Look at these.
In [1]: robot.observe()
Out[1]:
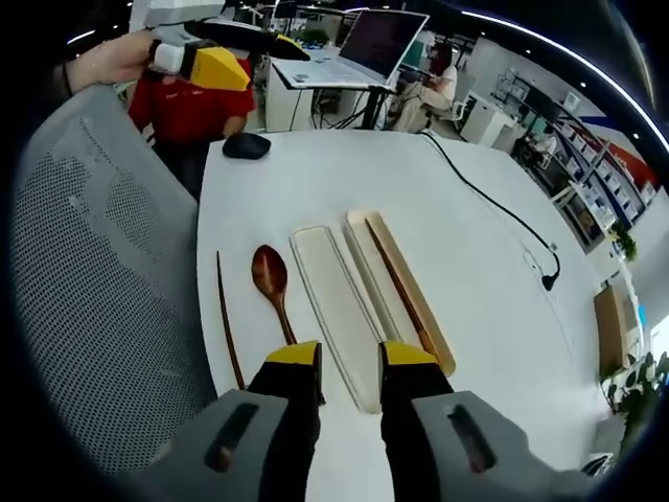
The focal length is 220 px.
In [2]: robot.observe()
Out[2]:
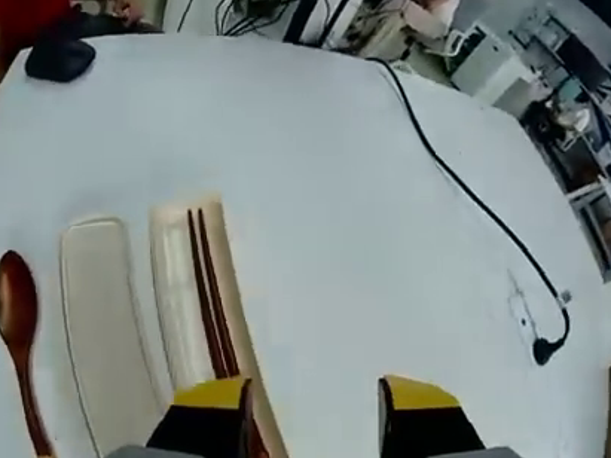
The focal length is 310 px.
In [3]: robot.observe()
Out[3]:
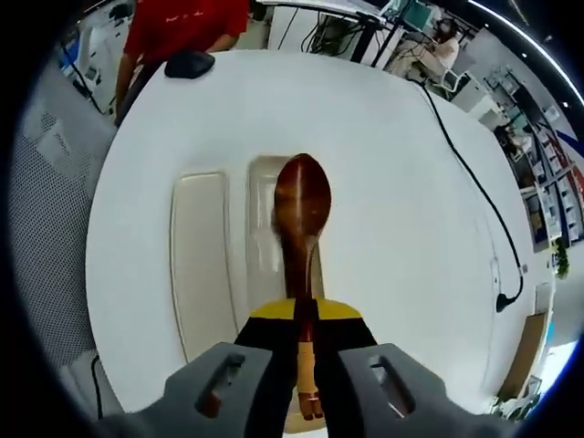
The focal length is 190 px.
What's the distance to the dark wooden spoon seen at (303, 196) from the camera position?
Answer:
about 139mm
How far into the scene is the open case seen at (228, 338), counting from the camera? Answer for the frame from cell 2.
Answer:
about 187mm
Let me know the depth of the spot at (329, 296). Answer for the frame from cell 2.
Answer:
about 241mm
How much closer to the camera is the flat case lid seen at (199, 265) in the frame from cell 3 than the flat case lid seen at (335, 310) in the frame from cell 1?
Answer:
103mm
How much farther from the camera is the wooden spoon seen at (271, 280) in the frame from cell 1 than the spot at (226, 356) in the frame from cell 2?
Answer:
50mm
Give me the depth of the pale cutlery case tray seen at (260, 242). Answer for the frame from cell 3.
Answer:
about 152mm
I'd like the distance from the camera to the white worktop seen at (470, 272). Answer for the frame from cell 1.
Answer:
about 310mm
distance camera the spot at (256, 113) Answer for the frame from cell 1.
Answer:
about 2172mm
